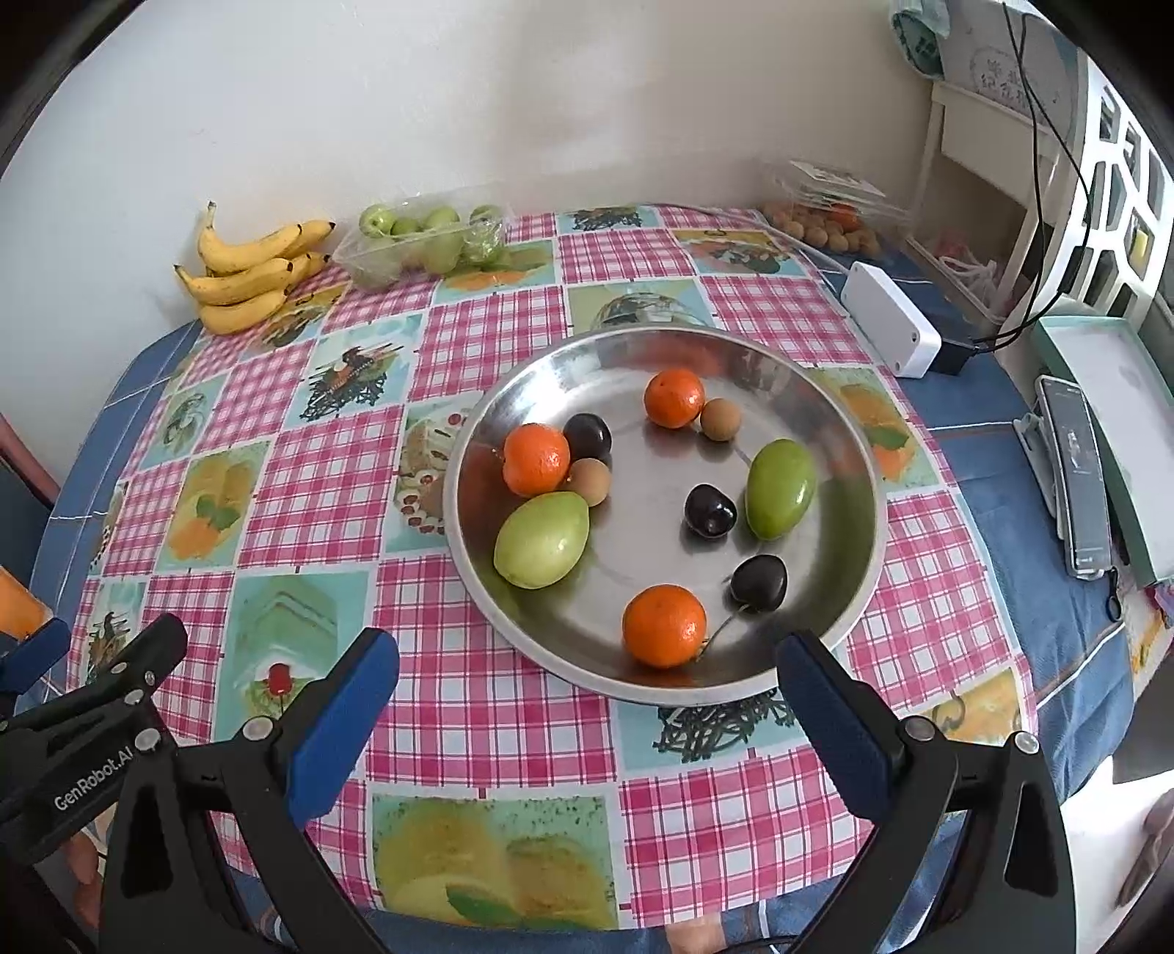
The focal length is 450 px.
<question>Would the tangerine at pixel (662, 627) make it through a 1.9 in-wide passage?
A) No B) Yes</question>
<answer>B)</answer>
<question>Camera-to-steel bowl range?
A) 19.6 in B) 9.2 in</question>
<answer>B)</answer>
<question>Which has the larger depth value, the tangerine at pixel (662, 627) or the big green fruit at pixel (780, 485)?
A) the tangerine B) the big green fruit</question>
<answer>B)</answer>
